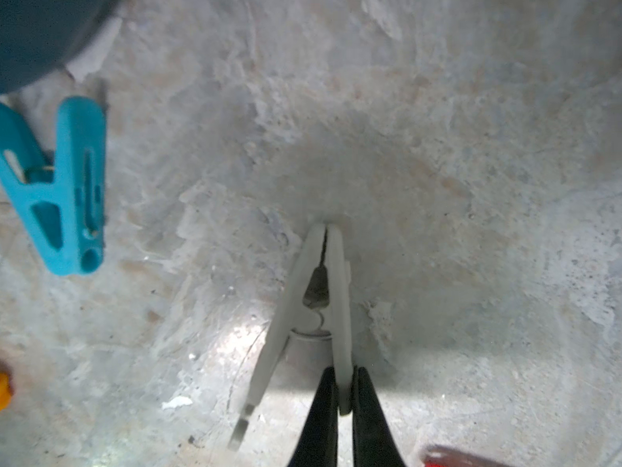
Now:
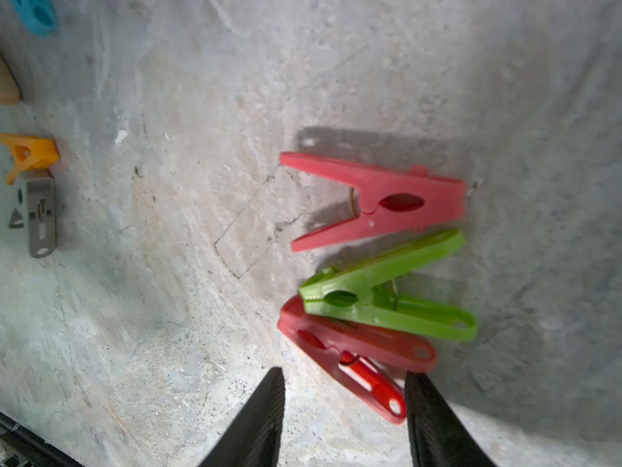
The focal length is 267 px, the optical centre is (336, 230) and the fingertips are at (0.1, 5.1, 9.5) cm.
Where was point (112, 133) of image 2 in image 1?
[160, 396]
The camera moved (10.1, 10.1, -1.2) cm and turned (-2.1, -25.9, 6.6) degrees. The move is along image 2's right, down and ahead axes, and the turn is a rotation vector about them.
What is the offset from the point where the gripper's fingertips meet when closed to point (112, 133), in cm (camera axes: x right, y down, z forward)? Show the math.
In image 1: (160, 396)
Lens distortion: small
Without the rotation = (160, 396) rotated by (2.1, 25.9, -6.6) degrees = (318, 370)
Disparity in y = 370 - 133 = 237 px
Pixels from centre = 370 - 230 = 140 px
Depth = (focal length * move down - pixels from centre * move ahead) / disparity = (267 * 10.1 - 140 * (-1.2)) / 237 = (2696.7 - (-168)) / 237 = 2864.7 / 237 = 12.1 cm
Right of the camera ≈ -10.2 cm
Down from the camera ≈ -4.1 cm
Offset = (right, down, depth) - fingertips = (-10.2, -4.1, 12.1) - (0.1, 5.1, 9.5) = (-10.3, -9.2, 2.6) cm
Between the fingers? no
